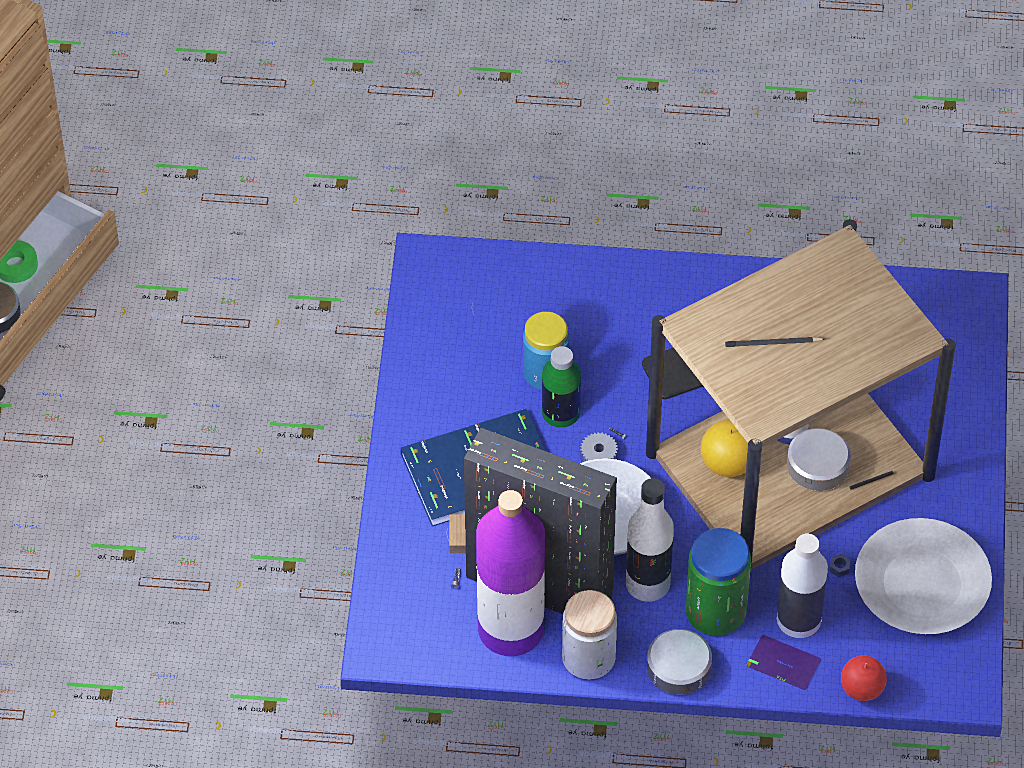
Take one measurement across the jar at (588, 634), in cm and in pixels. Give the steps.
Actual span ≈ 6.9 cm
Endpoints: (562, 634), (615, 634)
Span in the image = 615 - 562 = 53 px
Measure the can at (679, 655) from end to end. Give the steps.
Actual span ≈ 8.8 cm
Endpoints: (679, 629), (679, 694)
Span in the image = 694 - 629 = 65 px
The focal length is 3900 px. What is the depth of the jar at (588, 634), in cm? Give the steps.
Depth = focal length × actual span / span in the image = 3900 × 6.9 / 53 = 507.7 cm
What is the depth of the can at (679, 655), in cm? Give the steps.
Depth = focal length × actual span / span in the image = 3900 × 8.8 / 65 = 528.0 cm
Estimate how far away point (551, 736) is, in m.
5.789
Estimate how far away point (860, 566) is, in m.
5.215
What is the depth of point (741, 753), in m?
5.772
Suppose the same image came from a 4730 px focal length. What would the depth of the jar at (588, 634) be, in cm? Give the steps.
Depth = focal length × actual span / span in the image = 4730 × 6.9 / 53 = 615.8 cm
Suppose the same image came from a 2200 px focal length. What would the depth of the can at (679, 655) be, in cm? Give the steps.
Depth = focal length × actual span / span in the image = 2200 × 8.8 / 65 = 297.8 cm
